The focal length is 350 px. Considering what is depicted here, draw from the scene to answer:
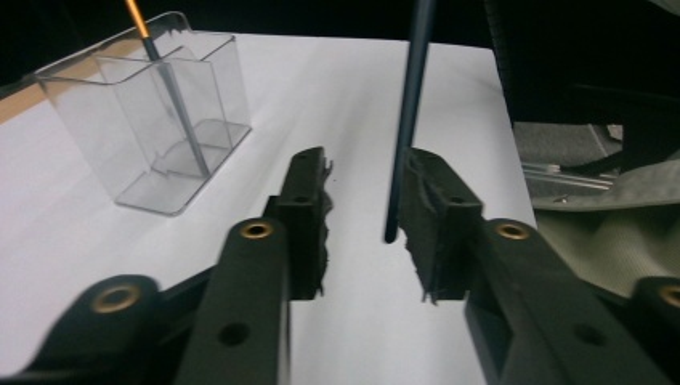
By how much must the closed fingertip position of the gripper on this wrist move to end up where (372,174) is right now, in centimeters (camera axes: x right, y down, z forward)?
(1.7, -2.1, 17.1)

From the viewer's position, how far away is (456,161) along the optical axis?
0.294 metres

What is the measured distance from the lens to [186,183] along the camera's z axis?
0.253m

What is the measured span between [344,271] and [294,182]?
0.133 metres

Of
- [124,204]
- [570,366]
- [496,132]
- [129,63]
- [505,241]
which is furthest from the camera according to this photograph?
[496,132]

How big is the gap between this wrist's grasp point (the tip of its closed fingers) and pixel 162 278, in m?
0.161

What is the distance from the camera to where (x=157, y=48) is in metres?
0.278

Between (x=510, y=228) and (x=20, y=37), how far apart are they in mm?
2299

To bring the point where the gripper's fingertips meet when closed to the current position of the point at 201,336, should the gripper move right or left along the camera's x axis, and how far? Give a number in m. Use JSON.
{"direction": "left", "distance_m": 0.031}

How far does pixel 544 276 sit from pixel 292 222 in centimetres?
5.3

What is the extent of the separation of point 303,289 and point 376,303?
0.121 metres

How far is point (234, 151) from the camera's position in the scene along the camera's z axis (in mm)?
309

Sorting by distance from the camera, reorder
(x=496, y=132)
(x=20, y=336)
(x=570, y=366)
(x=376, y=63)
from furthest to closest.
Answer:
(x=376, y=63)
(x=496, y=132)
(x=20, y=336)
(x=570, y=366)

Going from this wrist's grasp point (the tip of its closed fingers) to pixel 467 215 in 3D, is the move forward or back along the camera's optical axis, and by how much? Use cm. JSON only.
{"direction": "back", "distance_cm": 3.3}

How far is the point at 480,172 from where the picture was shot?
28.2 cm

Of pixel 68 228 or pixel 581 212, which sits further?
pixel 581 212

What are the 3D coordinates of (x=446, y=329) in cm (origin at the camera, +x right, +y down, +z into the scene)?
(5.8, 7.4, 18.5)

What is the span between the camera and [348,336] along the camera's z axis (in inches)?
7.22

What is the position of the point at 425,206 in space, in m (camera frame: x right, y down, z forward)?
(0.022, 0.004, 0.089)

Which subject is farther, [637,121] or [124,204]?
[637,121]

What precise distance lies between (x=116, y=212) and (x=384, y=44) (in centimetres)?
41.5

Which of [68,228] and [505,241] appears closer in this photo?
[505,241]

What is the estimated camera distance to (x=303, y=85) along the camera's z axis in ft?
1.336

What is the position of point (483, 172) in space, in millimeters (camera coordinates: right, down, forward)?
(118, -16, 282)

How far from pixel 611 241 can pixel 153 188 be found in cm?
34.0

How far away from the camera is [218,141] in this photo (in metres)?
0.282

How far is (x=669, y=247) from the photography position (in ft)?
0.762
